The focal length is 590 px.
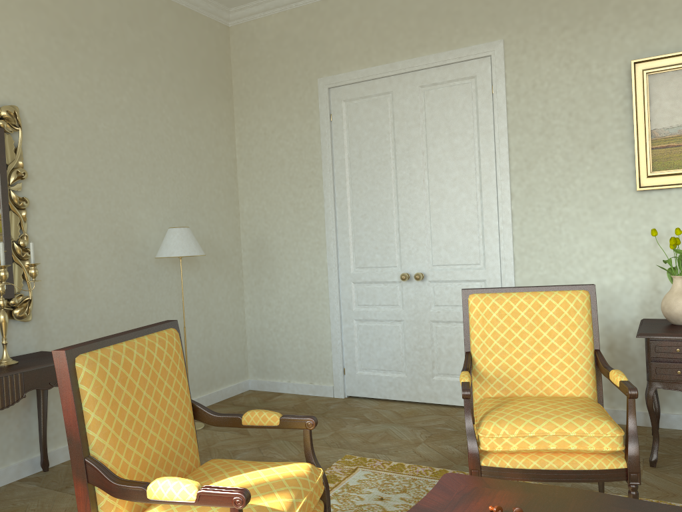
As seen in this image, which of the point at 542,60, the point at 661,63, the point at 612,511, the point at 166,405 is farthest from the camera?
the point at 542,60

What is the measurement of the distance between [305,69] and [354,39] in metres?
0.53

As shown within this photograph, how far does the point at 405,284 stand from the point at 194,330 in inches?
73.2

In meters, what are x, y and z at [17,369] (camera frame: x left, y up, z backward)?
(1.75, -0.61, -3.20)

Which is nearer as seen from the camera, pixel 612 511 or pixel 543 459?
pixel 612 511

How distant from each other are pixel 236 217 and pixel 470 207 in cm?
226

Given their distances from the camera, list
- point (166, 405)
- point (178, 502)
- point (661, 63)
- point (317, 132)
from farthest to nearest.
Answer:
point (317, 132)
point (661, 63)
point (166, 405)
point (178, 502)

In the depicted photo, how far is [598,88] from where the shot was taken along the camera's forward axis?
4.12m

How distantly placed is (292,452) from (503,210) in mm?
2323

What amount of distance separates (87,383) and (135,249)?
294cm

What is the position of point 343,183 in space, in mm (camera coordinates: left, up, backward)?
(-20, 635, -5145)

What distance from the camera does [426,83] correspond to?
474 centimetres

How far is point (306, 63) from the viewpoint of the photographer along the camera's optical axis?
526 cm

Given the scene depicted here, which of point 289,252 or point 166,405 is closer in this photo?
point 166,405

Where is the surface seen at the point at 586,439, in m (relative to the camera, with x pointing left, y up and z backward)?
(-1.01, -0.75, -2.43)

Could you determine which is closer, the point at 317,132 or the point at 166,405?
the point at 166,405

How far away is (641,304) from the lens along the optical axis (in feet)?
13.3

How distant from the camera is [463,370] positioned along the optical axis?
2.92 m

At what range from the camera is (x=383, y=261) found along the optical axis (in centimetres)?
500

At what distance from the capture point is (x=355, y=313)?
5.14 m

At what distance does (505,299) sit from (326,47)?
122 inches

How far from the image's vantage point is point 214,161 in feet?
17.7

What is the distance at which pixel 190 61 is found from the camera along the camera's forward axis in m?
5.18
